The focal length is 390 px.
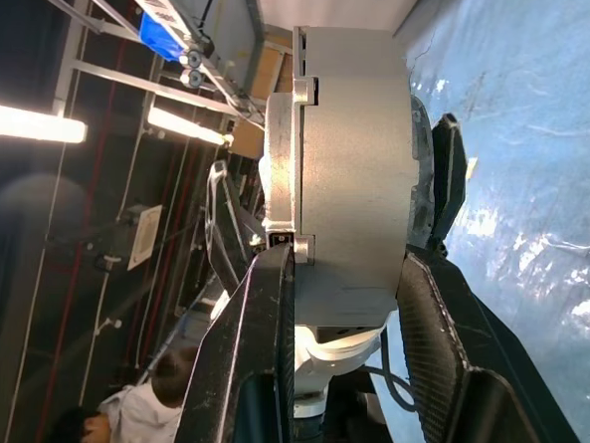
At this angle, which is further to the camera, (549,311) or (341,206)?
(549,311)

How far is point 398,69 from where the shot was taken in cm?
9.6

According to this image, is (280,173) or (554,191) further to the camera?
(554,191)

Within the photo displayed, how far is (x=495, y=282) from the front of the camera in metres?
0.286

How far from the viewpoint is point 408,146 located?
88 millimetres

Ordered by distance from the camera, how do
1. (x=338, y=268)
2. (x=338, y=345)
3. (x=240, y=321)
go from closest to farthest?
(x=240, y=321), (x=338, y=268), (x=338, y=345)

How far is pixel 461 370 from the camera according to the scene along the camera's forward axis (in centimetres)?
6.1

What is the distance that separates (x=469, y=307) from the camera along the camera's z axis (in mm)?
70

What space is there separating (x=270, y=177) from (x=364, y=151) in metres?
0.026

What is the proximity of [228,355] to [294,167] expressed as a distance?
45mm

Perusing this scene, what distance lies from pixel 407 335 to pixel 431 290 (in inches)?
0.65

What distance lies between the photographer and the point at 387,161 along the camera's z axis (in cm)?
8.7

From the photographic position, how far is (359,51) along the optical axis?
0.100 metres

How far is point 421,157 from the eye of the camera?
0.106 meters

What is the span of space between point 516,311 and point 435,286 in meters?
0.221

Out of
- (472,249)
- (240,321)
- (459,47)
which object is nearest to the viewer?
(240,321)

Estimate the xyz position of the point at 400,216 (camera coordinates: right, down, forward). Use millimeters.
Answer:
(24, -1, 89)

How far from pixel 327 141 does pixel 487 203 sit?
289mm

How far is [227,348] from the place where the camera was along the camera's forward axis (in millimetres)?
65

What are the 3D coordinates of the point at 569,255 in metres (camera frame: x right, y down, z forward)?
(0.159, 0.020, 0.223)

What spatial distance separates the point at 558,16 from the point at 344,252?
1.143 feet

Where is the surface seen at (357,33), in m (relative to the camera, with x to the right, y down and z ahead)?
(0.017, -0.051, 0.105)
